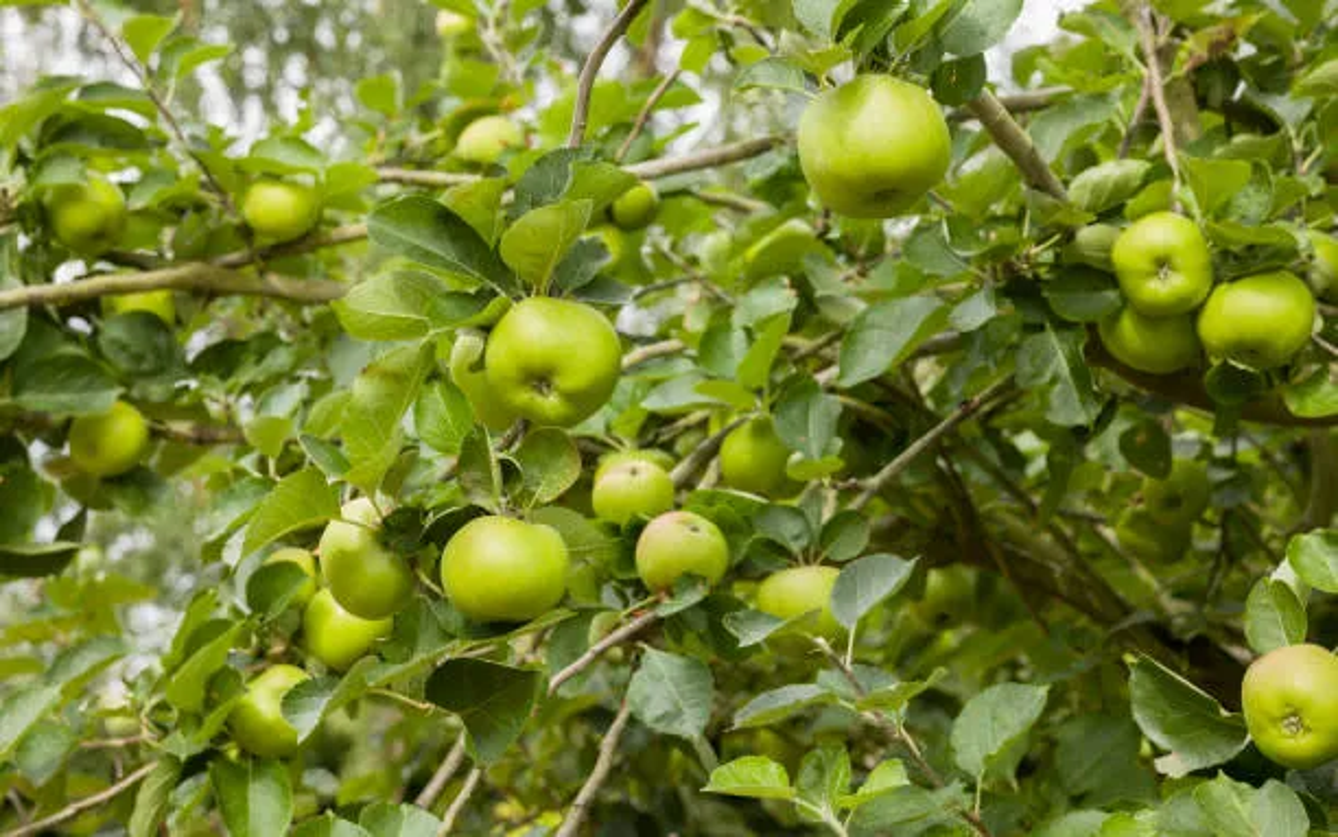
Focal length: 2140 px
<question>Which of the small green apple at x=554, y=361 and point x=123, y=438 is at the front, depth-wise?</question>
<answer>small green apple at x=554, y=361</answer>
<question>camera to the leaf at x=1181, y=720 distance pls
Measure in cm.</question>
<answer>115.1</answer>
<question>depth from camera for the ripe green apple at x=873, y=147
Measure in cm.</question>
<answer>110.1</answer>
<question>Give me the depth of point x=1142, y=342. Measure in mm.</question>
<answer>1305</answer>
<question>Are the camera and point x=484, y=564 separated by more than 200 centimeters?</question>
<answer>No.</answer>
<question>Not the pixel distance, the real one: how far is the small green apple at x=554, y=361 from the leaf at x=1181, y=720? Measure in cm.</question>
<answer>39.0</answer>
